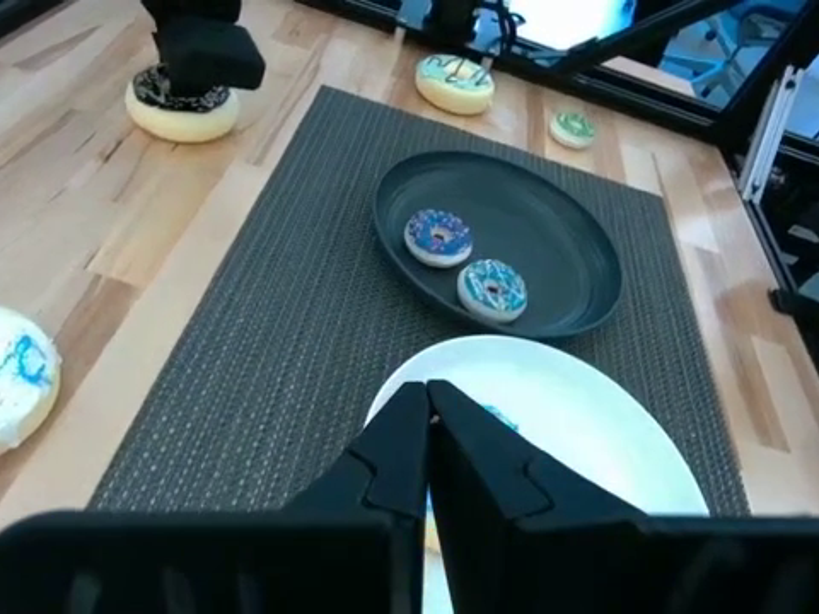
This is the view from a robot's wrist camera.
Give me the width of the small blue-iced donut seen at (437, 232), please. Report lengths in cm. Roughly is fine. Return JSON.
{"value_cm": 5}
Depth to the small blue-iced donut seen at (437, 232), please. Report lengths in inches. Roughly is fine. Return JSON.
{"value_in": 16}
